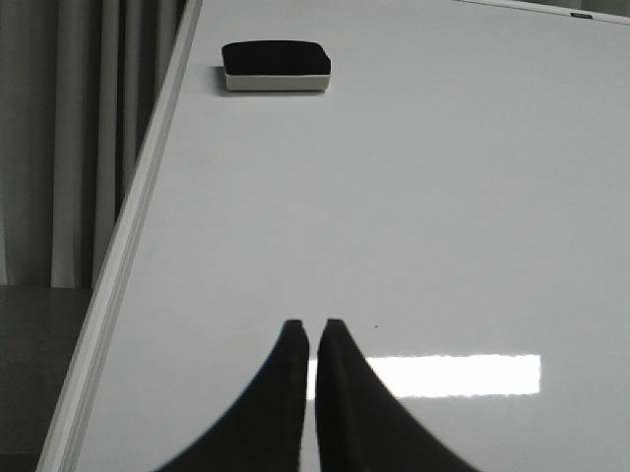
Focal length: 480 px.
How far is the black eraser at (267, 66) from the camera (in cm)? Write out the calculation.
True span ≈ 10.7 cm
Edges: (223, 66), (331, 66)
Apparent span = 331 - 223 = 108 px
Distance from the camera = focal length · true span / apparent span = 480 · 10.7 / 108 = 47.6 cm
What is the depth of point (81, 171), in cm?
81.5
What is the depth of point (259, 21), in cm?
57.3
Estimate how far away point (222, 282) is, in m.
0.358
